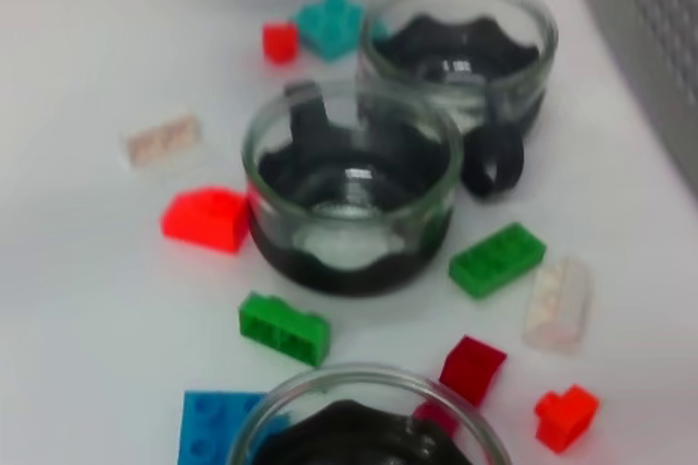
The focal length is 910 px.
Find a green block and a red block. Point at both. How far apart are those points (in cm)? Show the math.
Green block: at (511, 252), depth ~ 33.4 cm
Red block: at (207, 218), depth ~ 34.5 cm
Difference in the image plane ~ 11.2 cm
Depth difference = 34.5 - 33.4 = 1.1 cm
Distance = sqrt(difference in the image plane**2 + depth difference**2) = sqrt(11.2**2 + 1.1**2) = 11.3 cm
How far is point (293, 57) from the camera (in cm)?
42.7
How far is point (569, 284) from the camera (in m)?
0.32
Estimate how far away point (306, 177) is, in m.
0.35
